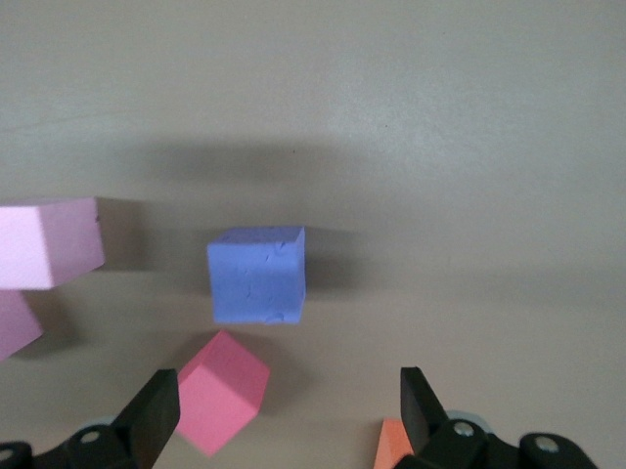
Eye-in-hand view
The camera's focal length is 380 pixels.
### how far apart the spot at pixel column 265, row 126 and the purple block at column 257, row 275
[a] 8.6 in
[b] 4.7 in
[b] 4.7 in

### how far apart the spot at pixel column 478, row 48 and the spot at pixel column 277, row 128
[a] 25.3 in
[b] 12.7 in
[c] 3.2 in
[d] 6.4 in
[d] 6.4 in

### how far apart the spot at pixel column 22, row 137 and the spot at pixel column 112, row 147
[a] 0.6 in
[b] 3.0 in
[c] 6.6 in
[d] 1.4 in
[b] 3.0 in

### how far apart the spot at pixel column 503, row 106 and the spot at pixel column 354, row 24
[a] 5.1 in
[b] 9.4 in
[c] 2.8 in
[a] 5.1 in

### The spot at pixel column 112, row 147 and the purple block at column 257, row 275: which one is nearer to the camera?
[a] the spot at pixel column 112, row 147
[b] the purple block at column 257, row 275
[b] the purple block at column 257, row 275

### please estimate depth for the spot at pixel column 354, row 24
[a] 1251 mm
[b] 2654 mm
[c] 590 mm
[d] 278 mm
[d] 278 mm

